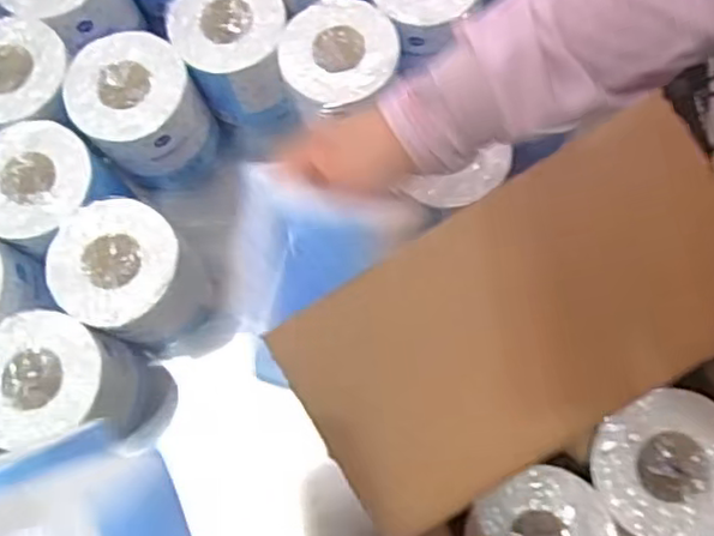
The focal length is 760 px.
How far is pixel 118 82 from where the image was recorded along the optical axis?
0.622 m

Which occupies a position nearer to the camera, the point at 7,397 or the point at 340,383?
the point at 340,383

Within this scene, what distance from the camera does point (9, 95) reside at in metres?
0.624

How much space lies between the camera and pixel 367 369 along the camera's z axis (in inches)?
12.09

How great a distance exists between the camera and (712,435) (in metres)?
0.482

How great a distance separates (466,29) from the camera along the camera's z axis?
0.410 meters

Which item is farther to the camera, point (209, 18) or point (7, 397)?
point (209, 18)

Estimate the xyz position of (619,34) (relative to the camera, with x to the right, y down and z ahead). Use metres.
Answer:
(0.134, -0.119, 0.374)

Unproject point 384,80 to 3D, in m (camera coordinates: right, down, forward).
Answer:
(0.022, -0.151, 0.604)

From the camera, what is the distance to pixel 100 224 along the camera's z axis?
0.593 metres

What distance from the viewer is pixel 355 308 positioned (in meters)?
0.305

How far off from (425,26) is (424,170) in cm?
22.7

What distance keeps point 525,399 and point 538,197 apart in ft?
0.266

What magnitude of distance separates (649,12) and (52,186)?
45.7 cm

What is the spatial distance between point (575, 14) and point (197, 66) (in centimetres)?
34.9

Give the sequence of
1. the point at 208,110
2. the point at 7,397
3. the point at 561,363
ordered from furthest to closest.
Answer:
the point at 208,110, the point at 7,397, the point at 561,363

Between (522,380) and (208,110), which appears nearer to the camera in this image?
(522,380)

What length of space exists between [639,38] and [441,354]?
19.9 centimetres

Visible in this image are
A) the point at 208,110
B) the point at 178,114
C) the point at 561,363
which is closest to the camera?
the point at 561,363

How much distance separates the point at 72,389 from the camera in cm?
55.8

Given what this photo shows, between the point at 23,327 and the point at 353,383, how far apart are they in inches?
14.17

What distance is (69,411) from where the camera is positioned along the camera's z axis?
21.91 inches

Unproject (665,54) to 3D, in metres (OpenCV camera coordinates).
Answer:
(0.161, -0.111, 0.382)
